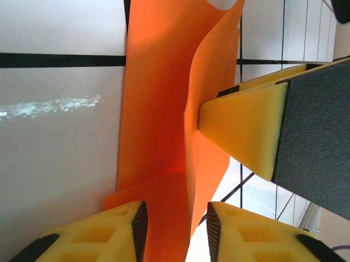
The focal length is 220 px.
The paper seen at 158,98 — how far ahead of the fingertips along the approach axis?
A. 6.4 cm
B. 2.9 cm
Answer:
B
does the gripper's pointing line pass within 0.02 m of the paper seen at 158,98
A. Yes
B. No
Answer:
B
